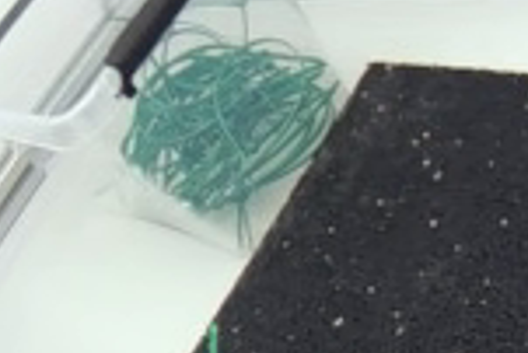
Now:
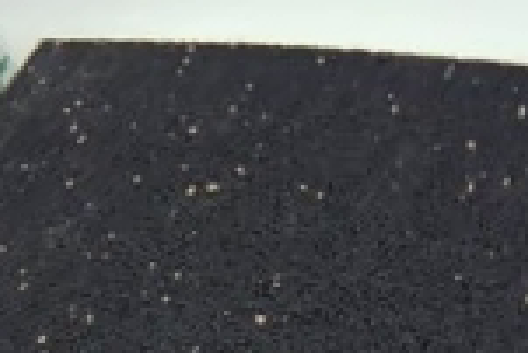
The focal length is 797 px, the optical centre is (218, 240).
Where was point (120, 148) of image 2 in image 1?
[481, 187]
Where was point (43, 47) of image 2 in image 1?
[374, 70]
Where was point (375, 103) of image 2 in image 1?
out of view
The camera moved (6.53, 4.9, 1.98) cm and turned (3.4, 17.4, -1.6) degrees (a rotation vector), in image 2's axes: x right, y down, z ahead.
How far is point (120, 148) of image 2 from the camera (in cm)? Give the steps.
In image 1: (481, 187)
Lens distortion: too large to triangulate
Estimated depth ~ 42.6 cm
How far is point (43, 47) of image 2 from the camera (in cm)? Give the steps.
In image 1: (374, 70)
Lens distortion: too large to triangulate
Estimated depth ~ 52.9 cm
